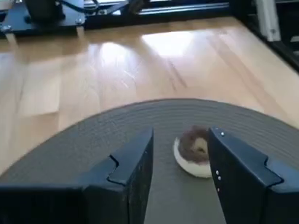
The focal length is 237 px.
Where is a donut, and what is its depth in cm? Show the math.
Pixel: (193, 153)
Endpoints: (189, 131), (193, 175)
Size in pixels = sqrt((193 - 189)^2 + (175 - 131)^2) = 44 px
Real size ≈ 4.0 cm
Depth = focal length * real size / size in pixels = 237 * 4.0 / 44 = 21.5 cm
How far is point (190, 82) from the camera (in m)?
0.311
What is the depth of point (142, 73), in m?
0.321
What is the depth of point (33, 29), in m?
0.358
